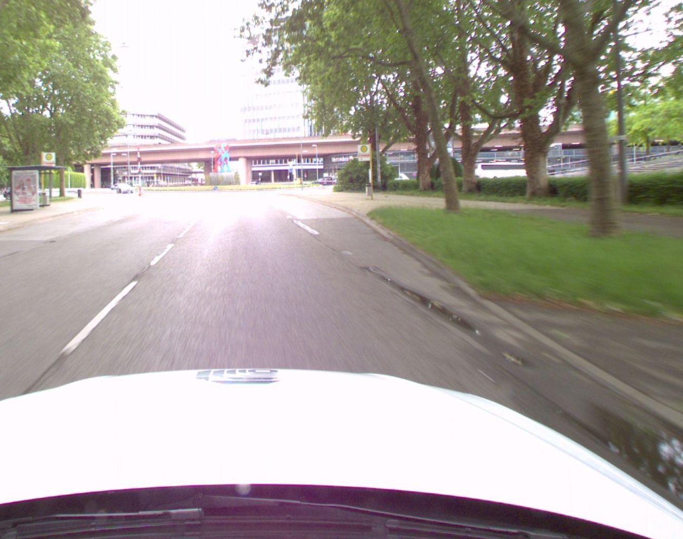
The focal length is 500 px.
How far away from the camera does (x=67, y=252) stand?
35.4ft

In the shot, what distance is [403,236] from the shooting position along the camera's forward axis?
482 inches

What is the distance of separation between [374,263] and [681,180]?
48.7 ft

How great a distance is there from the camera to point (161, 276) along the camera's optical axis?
778 centimetres

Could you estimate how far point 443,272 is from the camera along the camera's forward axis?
8.53m

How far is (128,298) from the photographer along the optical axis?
6.28 m

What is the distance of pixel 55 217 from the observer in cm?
2171

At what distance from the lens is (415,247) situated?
10.6 m

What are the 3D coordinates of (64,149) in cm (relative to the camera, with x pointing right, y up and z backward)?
(-2541, 1047, -4120)

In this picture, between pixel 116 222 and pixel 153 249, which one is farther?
pixel 116 222

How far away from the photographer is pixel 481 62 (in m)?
32.1

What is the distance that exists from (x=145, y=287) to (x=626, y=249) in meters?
7.26

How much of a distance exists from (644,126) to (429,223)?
3908cm

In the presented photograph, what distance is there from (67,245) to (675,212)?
17853mm

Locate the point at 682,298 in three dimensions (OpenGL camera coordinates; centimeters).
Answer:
(354, -21, -654)

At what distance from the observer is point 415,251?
1045 centimetres

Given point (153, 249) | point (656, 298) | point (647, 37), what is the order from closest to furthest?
point (656, 298) < point (153, 249) < point (647, 37)

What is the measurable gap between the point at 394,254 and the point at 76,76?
37265 mm

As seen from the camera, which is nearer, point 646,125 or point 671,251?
point 671,251

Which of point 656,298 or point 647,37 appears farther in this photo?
point 647,37

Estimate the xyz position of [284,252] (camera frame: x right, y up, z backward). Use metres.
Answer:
(-1.29, 0.35, -10.89)

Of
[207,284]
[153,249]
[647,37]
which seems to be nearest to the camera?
[207,284]

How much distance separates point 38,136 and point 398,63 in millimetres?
34346
